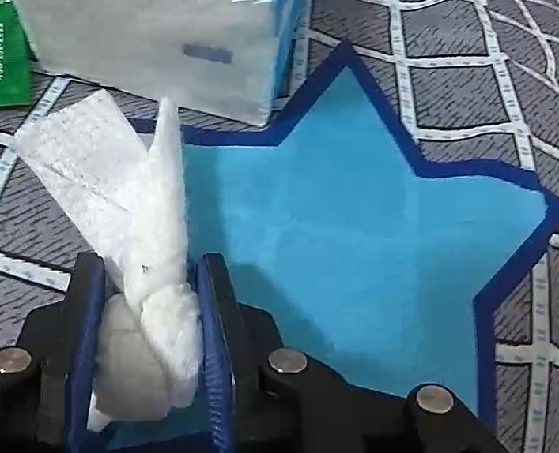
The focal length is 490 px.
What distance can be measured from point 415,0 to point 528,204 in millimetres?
114

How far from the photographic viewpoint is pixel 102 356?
9.6 centimetres

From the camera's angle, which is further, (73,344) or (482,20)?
(482,20)

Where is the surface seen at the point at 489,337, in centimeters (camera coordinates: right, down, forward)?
(6.1, 3.3, 12.7)

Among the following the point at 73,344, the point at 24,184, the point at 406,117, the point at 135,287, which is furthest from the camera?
the point at 406,117

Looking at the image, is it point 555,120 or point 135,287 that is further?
point 555,120

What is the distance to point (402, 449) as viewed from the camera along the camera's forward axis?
75 millimetres

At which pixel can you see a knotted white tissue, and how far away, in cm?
[141, 239], 11.4 cm

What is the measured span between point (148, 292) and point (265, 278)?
0.114ft

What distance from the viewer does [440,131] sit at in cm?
16.6

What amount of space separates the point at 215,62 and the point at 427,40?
0.342 feet

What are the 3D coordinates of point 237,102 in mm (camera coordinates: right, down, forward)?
(-13, -39, 150)

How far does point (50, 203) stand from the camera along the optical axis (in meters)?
0.13

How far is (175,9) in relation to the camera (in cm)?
12.1

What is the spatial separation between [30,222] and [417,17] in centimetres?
17.8

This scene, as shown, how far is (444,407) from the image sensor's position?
0.08m

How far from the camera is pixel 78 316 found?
0.09 m

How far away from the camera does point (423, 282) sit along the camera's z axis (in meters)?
0.14
